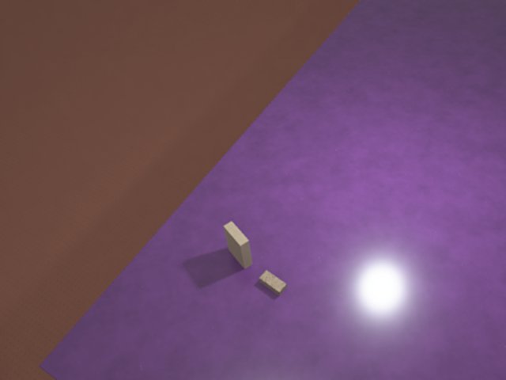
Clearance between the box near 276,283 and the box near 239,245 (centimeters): 4.6
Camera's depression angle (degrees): 49
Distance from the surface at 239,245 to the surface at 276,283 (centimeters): 12.7
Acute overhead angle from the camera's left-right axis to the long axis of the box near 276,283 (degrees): 40
